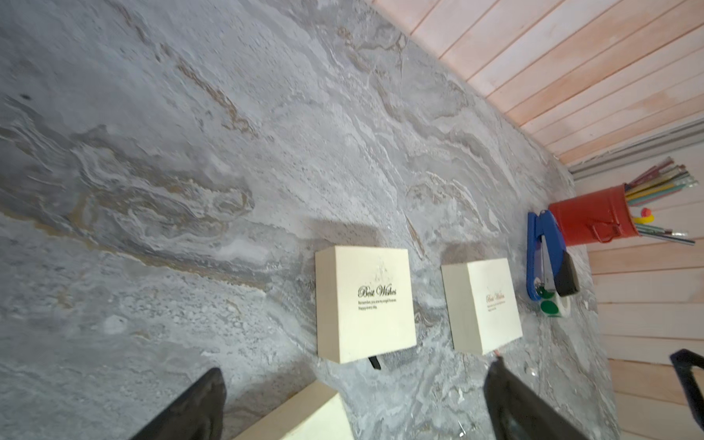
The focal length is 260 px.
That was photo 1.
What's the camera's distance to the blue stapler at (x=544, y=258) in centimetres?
43
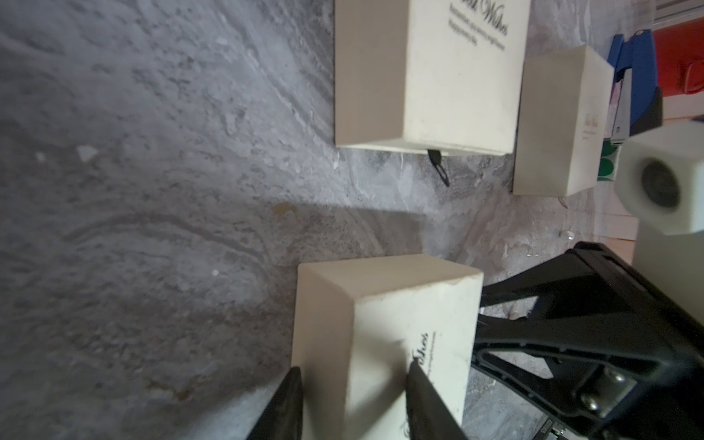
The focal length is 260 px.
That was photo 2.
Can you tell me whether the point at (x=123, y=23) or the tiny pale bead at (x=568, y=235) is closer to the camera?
point at (x=123, y=23)
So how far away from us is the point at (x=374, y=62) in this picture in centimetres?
8
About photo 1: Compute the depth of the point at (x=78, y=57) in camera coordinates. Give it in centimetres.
17
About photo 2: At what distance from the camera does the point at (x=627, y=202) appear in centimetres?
11
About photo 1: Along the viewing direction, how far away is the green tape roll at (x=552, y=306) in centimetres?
41
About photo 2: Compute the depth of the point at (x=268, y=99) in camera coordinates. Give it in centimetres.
9
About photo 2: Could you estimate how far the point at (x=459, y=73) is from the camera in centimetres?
9
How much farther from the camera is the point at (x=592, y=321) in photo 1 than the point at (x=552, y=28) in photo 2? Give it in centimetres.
33
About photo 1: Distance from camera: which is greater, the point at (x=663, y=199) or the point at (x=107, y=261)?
point at (x=663, y=199)
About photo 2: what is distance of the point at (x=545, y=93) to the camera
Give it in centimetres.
18
